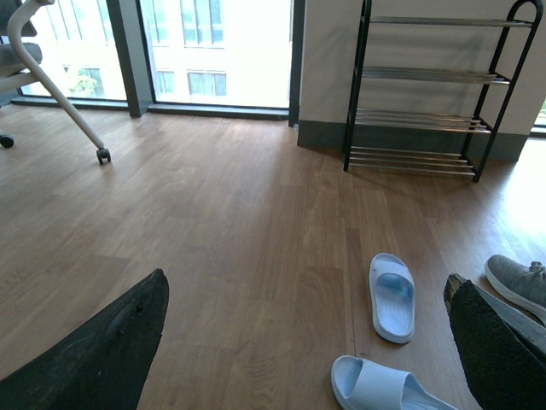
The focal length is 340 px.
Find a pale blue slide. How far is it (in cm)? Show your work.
Position in the image: (392, 295)
Edges: (371, 298), (415, 298)
Size in pixels = 415 - 371 = 44 px
Actual size: about 8.5 cm
Depth = focal length * actual size / size in pixels = 340 * 8.5 / 44 = 65.7 cm
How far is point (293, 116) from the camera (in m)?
1.635
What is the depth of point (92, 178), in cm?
121.6
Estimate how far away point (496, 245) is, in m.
0.866
